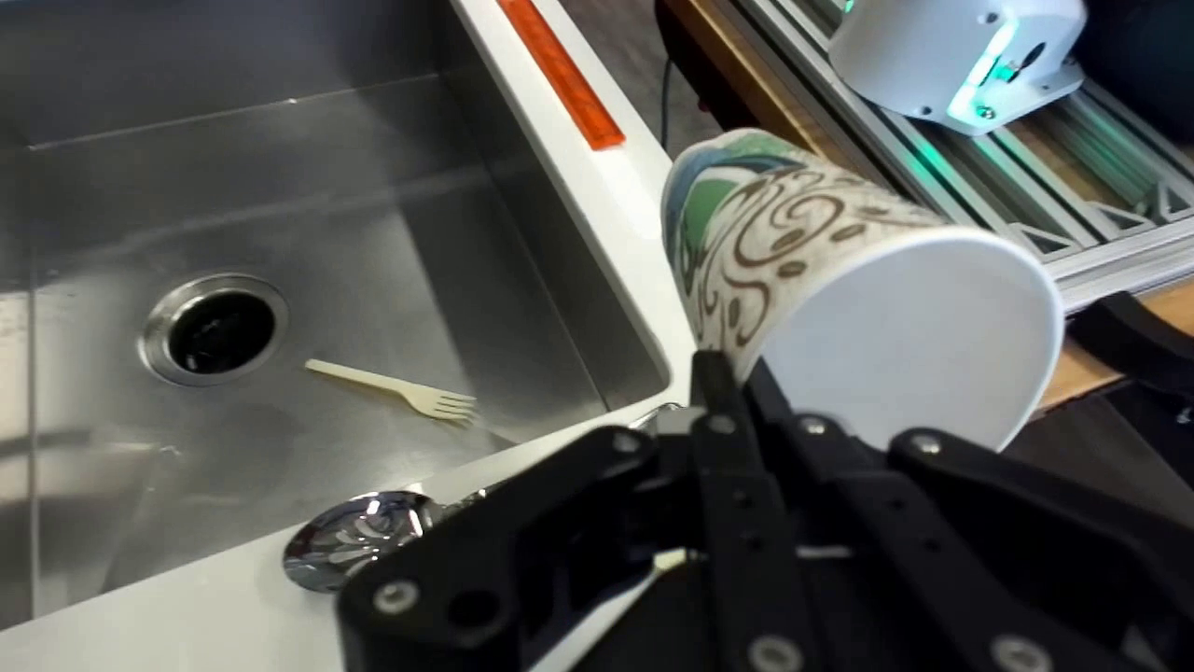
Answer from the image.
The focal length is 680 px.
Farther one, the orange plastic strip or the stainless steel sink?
stainless steel sink
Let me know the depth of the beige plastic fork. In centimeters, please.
58.2
